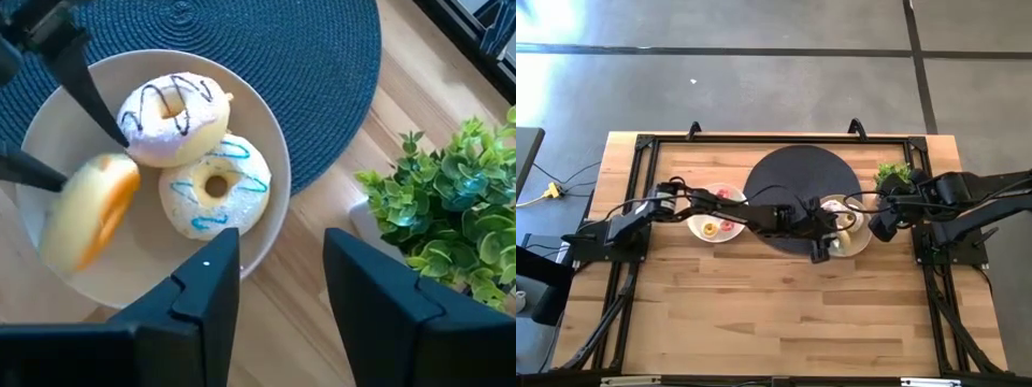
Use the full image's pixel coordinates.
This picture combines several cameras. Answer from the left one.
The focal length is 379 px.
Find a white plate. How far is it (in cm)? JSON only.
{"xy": [263, 229], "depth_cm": 29.1}
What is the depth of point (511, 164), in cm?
20.7
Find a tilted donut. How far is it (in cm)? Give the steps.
Pixel: (88, 211)
Edges: (53, 269), (120, 154)
Size in pixels = sqrt((120 - 53)^2 + (269 - 154)^2) = 133 px
Actual size ≈ 7.8 cm
Depth = focal length * actual size / size in pixels = 379 * 7.8 / 133 = 22.2 cm
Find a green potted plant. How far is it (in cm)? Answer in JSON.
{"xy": [467, 211], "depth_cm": 21.0}
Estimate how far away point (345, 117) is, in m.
0.349
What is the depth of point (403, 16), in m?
0.381
